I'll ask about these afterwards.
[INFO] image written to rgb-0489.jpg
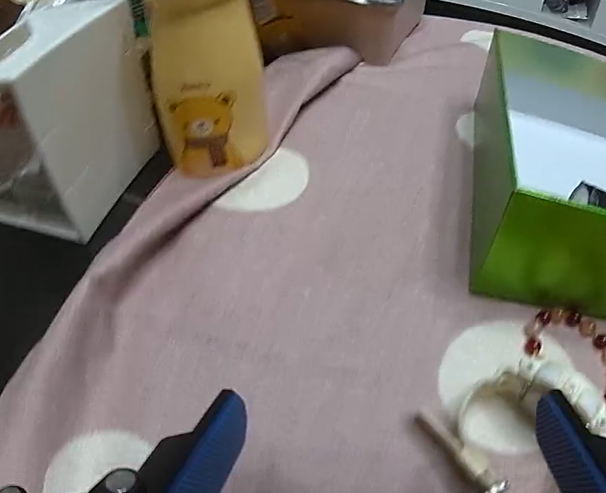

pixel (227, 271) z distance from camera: 229 mm.
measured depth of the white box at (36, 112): 187 mm.
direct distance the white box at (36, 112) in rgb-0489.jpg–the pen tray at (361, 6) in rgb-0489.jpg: 279 mm.
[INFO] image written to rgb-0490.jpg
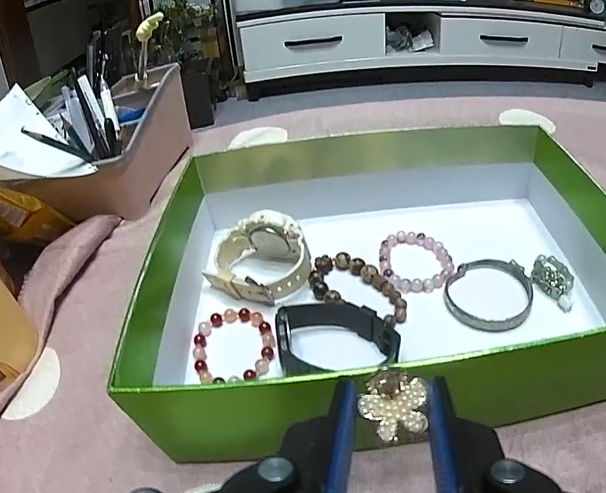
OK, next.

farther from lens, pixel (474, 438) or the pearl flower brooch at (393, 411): The pearl flower brooch at (393, 411).
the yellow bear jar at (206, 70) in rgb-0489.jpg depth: 229 mm.
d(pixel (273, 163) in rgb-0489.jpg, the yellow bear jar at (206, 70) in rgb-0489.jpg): 81 mm.
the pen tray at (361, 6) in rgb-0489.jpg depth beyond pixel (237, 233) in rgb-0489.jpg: 95 mm.
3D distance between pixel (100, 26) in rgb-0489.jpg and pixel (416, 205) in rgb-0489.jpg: 221 mm.
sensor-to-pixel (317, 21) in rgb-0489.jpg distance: 362 mm.
